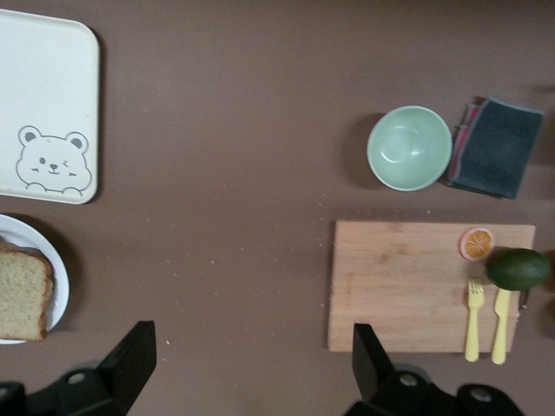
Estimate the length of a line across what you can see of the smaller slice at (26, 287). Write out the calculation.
True size ≈ 14.2 cm
Edge pixels: (26, 250), (26, 340)
Size in pixels = 340 - 250 = 90 px
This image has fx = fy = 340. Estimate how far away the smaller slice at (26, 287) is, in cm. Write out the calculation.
Depth = focal length × true size / size in pixels = 340 × 14.2 / 90 = 53.6 cm
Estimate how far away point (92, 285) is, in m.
0.570
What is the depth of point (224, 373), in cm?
60.9
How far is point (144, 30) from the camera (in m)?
0.487
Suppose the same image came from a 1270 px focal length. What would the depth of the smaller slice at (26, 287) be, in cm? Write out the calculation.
Depth = focal length × true size / size in pixels = 1270 × 14.2 / 90 = 200.4 cm
